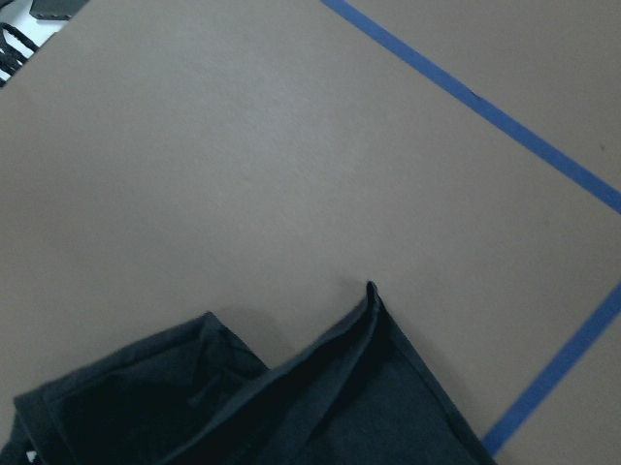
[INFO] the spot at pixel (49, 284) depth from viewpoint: 11.4in
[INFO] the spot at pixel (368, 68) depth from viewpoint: 11.3in
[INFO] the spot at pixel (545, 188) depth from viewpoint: 9.9in
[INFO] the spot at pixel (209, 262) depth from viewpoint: 10.9in
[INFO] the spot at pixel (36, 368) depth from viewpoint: 10.9in
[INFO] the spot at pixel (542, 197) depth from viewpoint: 9.9in
